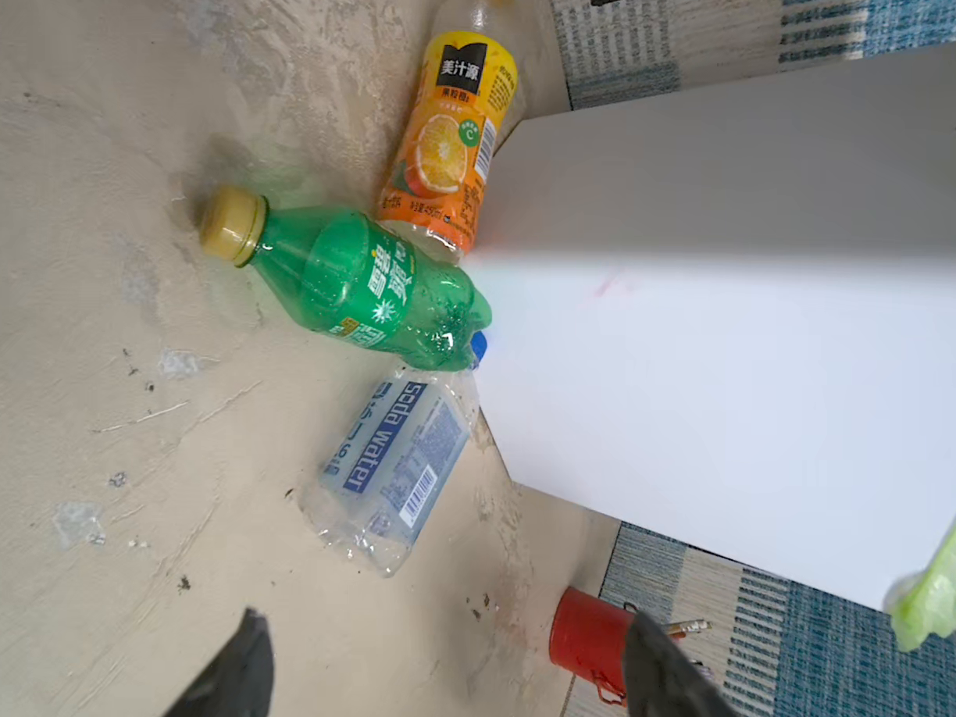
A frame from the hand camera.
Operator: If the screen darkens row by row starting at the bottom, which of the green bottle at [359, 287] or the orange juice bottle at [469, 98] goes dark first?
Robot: the green bottle
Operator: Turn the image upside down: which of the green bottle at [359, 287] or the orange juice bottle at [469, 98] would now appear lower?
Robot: the orange juice bottle
